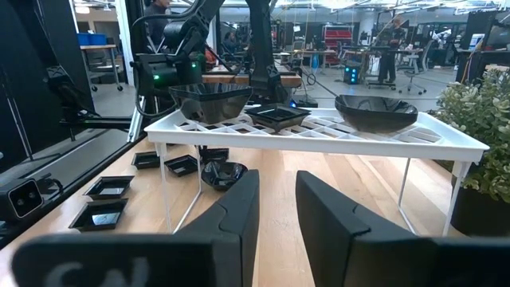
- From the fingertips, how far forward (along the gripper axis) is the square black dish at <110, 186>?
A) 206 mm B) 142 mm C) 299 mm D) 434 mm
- C) 299 mm
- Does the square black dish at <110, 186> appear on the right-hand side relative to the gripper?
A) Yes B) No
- B) No
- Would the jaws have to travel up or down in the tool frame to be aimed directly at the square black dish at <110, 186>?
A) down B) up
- A) down
